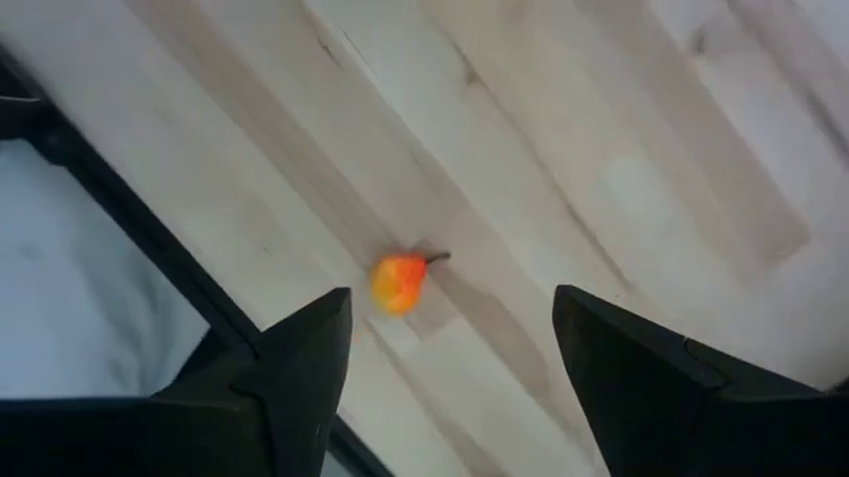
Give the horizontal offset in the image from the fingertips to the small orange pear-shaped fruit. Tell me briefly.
From here, 2.2 centimetres left.
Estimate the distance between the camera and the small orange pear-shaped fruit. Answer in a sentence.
It's roughly 21.9 centimetres from the lens.
